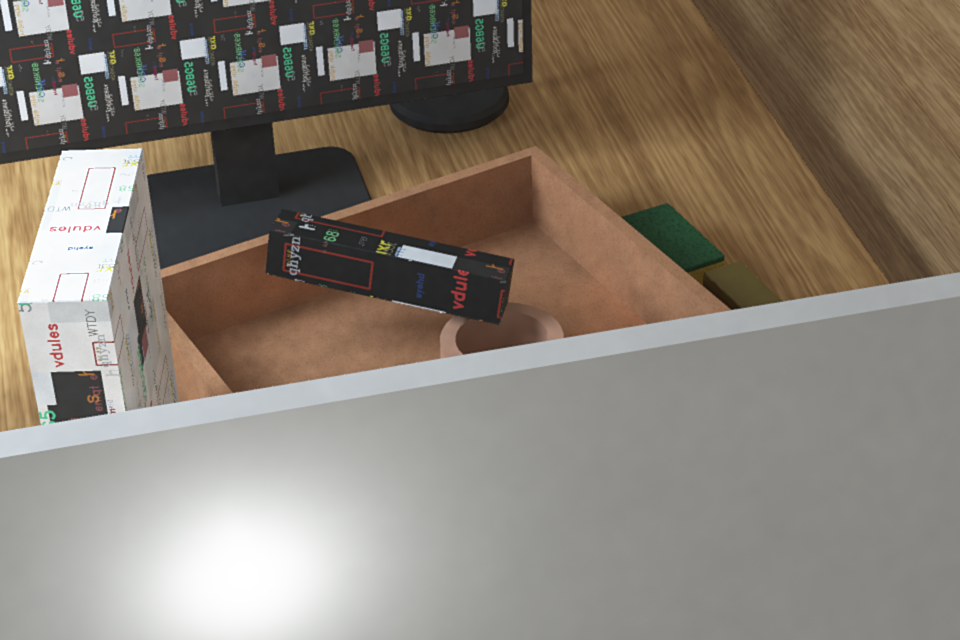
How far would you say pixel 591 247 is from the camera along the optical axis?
187.6 cm

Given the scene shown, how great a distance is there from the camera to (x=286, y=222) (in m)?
1.76

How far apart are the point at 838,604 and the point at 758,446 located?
137 millimetres

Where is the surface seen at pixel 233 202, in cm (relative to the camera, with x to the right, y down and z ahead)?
(-23.0, -11.0, 199.0)

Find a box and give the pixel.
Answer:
[389,266]

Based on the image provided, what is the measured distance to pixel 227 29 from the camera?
6.157 ft

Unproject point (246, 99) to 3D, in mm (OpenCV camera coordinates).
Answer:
(-210, -199, 1921)

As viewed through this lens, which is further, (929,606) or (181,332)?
(181,332)

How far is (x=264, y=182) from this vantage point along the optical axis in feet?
6.52

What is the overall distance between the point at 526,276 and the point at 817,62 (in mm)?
471

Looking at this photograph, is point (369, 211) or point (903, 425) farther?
point (369, 211)

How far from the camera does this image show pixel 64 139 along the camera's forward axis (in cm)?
189.7

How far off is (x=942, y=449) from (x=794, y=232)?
80.7cm

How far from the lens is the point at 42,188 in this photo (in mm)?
2044

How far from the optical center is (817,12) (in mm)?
2153

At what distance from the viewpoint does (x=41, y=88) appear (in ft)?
6.11

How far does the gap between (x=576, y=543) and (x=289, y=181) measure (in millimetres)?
957

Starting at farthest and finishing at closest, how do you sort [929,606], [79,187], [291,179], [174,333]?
[291,179], [174,333], [79,187], [929,606]
